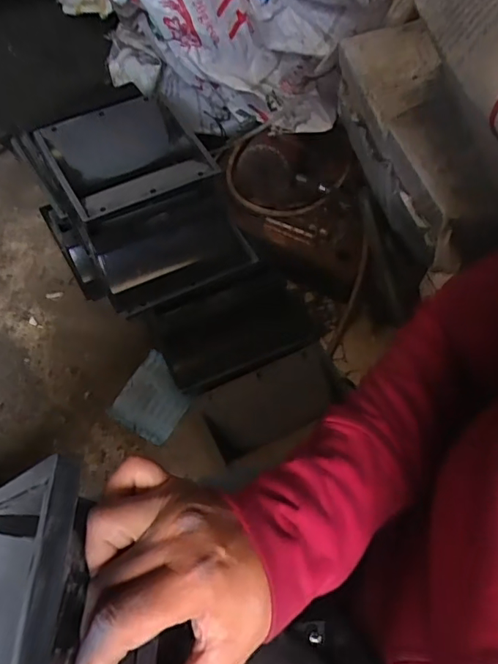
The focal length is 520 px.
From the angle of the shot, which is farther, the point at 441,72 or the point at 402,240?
the point at 402,240

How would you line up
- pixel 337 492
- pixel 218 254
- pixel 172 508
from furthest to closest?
pixel 218 254, pixel 337 492, pixel 172 508

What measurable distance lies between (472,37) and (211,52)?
21.60 inches

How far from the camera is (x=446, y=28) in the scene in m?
0.545

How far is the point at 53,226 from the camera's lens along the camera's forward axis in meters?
0.946

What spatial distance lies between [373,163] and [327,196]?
0.195 metres

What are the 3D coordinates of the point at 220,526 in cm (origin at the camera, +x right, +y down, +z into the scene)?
(-1.4, 9.5, 25.4)

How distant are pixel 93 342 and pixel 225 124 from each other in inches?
22.68

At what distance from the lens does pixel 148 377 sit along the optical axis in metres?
0.906

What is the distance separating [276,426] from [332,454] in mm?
544

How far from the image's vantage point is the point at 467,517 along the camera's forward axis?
9.35 inches

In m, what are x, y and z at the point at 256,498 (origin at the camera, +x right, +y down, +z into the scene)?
(0.004, 0.091, 0.283)

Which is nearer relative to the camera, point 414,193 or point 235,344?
point 414,193

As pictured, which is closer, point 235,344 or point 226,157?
point 235,344

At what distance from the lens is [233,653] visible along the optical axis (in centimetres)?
24.5

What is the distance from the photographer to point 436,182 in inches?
26.88

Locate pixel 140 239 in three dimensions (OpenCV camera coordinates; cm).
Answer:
(-16.4, -14.1, 78.8)

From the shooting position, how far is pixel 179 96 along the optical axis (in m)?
1.197

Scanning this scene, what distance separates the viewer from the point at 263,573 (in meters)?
0.248

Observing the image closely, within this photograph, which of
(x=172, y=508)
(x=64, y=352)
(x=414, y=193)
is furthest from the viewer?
(x=64, y=352)

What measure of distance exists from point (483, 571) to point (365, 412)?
13.6 centimetres

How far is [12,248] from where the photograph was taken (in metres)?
1.056

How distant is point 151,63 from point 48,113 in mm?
635
